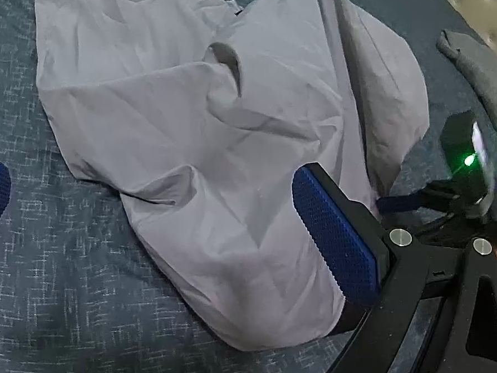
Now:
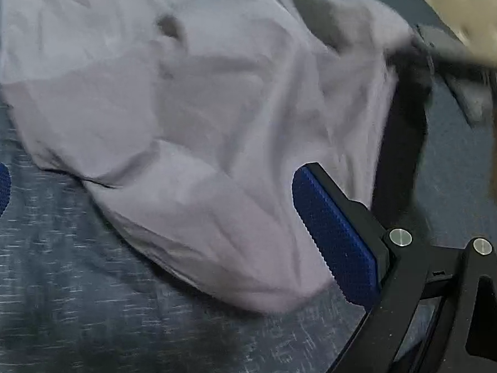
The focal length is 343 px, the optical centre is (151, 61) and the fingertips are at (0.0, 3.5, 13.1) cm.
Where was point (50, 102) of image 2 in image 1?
[87, 115]
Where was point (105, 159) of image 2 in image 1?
[141, 174]
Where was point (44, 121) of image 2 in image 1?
[81, 134]
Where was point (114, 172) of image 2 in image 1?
[150, 188]
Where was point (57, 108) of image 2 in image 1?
[93, 122]
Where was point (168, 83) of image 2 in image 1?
[206, 99]
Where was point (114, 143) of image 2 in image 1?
[149, 159]
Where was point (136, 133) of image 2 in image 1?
[172, 149]
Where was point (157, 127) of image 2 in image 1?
[194, 143]
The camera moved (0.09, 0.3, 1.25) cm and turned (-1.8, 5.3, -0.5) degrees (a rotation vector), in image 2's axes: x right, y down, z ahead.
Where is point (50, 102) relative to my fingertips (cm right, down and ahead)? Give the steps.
Same point in image 1: (87, 115)
Lens distortion: small
With the camera's turn undone = (87, 115) rotated by (1.8, -5.3, 0.5) degrees = (53, 104)
Shift in x = 53 − 50 = 3 px, too small to triangulate
Depth ≈ 28.2 cm
Right of the camera ≈ -8.6 cm
Down from the camera ≈ 3.4 cm
From the fingertips = (right, down, depth) − fingertips = (-8.6, 3.4, 28.2) − (0.0, 3.5, 13.1) = (-8.6, -0.1, 15.1) cm
Would the fingertips close on that exact spot? no
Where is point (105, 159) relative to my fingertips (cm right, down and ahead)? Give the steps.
Same point in image 1: (141, 174)
Lens distortion: small
With the camera's turn undone = (141, 174) rotated by (1.8, -5.3, 0.5) degrees = (108, 163)
Shift in y = 163 − 159 = 4 px, too small to triangulate
Depth ≈ 26.1 cm
Right of the camera ≈ -3.6 cm
Down from the camera ≈ 7.7 cm
From the fingertips = (right, down, depth) − fingertips = (-3.6, 7.7, 26.1) − (0.0, 3.5, 13.1) = (-3.6, 4.2, 13.0) cm
Would the fingertips close on that exact spot? no
